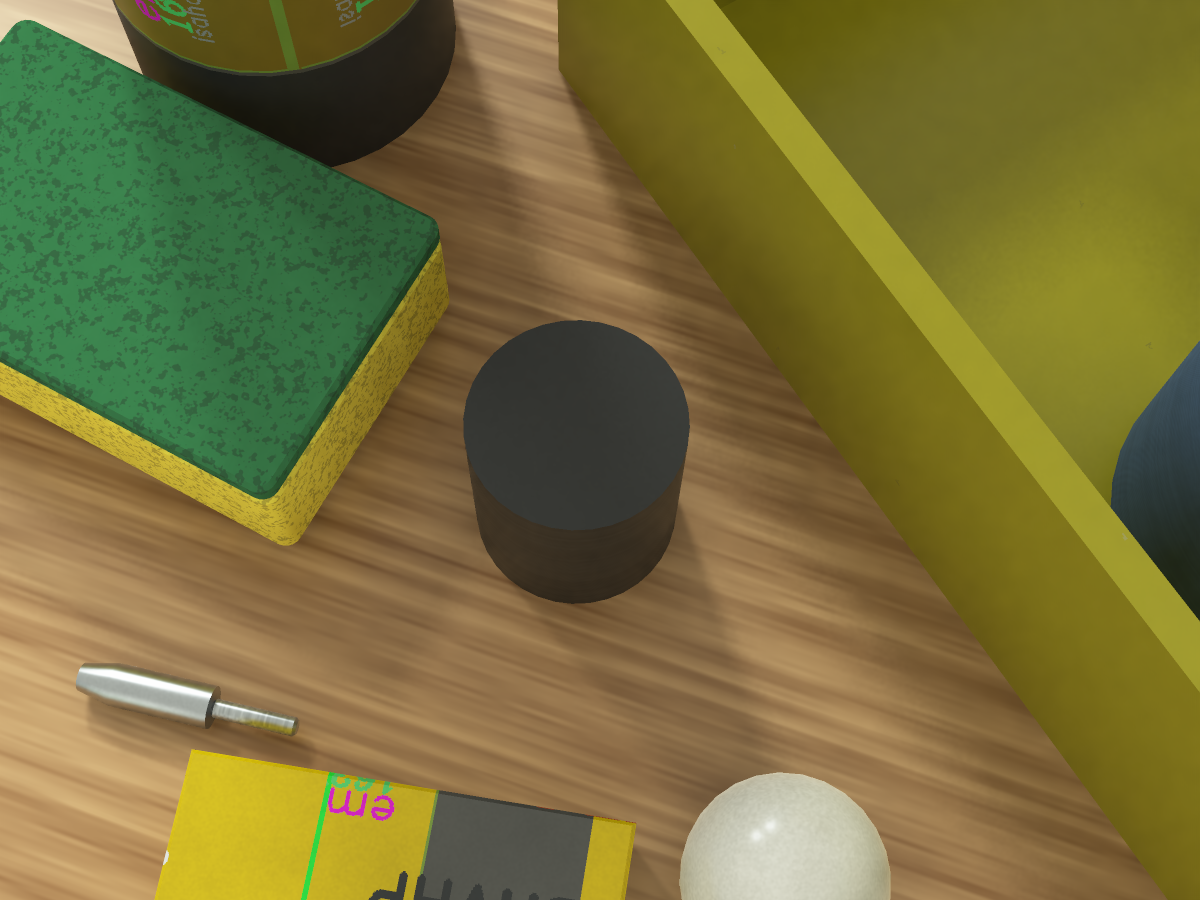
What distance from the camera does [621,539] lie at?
33.4 centimetres

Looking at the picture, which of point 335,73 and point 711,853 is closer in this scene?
point 711,853

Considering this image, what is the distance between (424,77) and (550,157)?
0.03m

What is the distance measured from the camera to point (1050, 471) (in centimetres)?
30.0

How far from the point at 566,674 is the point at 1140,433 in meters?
0.13

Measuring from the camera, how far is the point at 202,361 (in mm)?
347

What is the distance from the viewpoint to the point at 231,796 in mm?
325

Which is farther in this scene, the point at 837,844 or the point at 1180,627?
the point at 837,844

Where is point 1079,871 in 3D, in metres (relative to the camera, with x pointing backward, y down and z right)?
(-0.349, 0.085, 0.097)

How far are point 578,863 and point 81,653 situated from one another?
118mm

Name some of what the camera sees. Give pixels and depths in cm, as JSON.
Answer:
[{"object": "cylinder", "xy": [576, 459], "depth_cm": 32.7}]

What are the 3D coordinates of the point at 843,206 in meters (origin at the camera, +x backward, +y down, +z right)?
(-0.319, -0.045, 0.045)

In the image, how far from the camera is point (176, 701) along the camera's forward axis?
1.150 ft

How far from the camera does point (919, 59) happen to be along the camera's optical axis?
1.362 ft

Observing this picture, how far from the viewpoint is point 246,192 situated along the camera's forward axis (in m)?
0.36

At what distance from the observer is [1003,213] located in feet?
1.31

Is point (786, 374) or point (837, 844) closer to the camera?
point (837, 844)

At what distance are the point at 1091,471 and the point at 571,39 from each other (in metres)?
0.15
